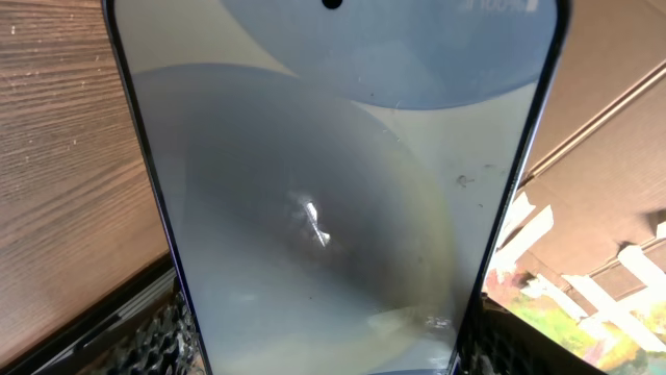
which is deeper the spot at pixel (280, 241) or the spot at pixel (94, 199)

spot at pixel (94, 199)

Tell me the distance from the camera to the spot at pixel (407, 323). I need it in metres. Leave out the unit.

0.088

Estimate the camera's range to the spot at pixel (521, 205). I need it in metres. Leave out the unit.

0.903

